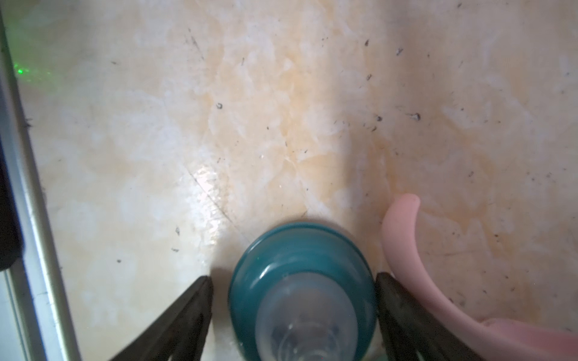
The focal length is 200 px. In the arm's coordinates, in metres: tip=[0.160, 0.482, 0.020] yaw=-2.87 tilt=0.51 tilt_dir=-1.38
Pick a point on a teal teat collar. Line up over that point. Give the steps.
Teal teat collar: at (299, 247)
Where the gripper would land: (292, 292)
Error right in the picture ~ 0.003 m
Error up in the picture ~ 0.024 m
Picture right, in the arm's axes = (cos(yaw), sin(yaw)) = (cos(-2.87), sin(-2.87)) = (-0.963, -0.268)
Picture up, in the arm's axes = (-sin(yaw), cos(yaw)) = (0.268, -0.963)
Move = error right * picture right + error up * picture up = 0.003 * (-0.963, -0.268) + 0.024 * (0.268, -0.963) = (0.004, -0.024) m
New position = tip + move = (0.160, 0.482) + (0.004, -0.024) = (0.164, 0.458) m
Distance to move = sqrt(0.004**2 + (-0.024)**2) = 0.024 m
Lined up before moving (within 0.02 m)? 0.024 >= 0.02, so no
